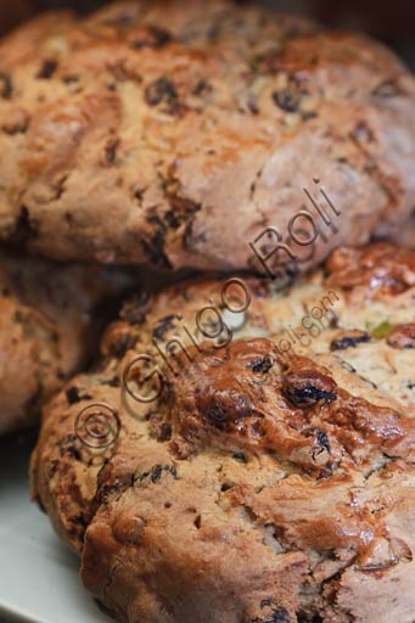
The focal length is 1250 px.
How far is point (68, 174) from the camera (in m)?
0.351
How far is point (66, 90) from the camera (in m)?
0.362
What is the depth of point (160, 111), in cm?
35.8
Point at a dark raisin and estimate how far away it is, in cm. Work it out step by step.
Pixel: (308, 388)
Opposite edges: (282, 386), (335, 391)
Size in the image = √((335 − 282)² + (391 − 386)²) = 53 px
Actual size ≈ 1.3 cm
Distance from the camera = focal length × actual size / size in the image = 1250 × 1.3 / 53 = 30.7 cm
